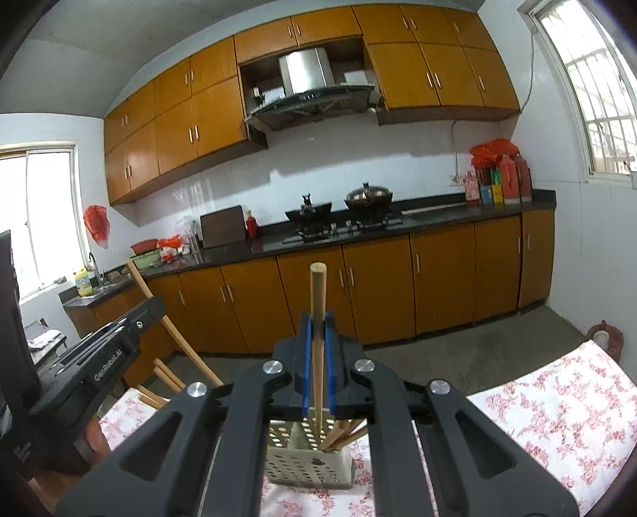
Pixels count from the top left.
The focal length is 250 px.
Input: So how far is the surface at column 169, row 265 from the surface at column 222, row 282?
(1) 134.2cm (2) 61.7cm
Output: 2
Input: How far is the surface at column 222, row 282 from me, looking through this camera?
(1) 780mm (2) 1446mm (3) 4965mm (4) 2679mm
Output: 2
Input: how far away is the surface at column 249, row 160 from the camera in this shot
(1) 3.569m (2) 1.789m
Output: 2
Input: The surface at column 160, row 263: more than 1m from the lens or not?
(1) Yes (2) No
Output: 1
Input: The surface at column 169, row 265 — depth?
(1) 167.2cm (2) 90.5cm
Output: 1
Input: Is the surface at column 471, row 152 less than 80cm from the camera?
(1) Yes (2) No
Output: 2
